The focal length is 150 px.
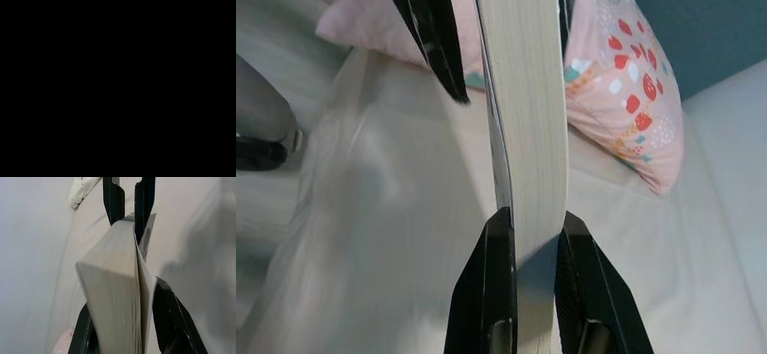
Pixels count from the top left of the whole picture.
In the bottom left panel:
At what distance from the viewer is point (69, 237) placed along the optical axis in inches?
37.20

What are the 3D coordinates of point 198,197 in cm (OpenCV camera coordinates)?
(15.8, -13.5, 29.3)

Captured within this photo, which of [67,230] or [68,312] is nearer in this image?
[68,312]

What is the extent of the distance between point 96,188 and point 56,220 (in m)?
0.343

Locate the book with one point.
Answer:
(114, 287)

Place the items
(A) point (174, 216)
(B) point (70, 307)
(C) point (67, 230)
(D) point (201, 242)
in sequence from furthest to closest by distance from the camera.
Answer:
(C) point (67, 230) > (B) point (70, 307) > (A) point (174, 216) > (D) point (201, 242)

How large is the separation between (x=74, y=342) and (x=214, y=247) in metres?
0.277

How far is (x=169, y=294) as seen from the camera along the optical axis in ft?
0.250

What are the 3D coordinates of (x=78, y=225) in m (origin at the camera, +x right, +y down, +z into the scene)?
(-0.239, -0.234, 0.859)

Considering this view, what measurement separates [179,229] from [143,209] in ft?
0.691

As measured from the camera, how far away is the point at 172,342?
0.066m

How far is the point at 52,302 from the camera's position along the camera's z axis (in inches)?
35.30

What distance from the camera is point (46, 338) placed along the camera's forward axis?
85.9cm

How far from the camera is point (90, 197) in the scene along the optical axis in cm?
82.8

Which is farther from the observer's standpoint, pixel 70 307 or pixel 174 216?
pixel 70 307

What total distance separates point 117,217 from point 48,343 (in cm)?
92.6

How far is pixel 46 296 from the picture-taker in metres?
0.879

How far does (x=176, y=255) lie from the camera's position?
292 mm
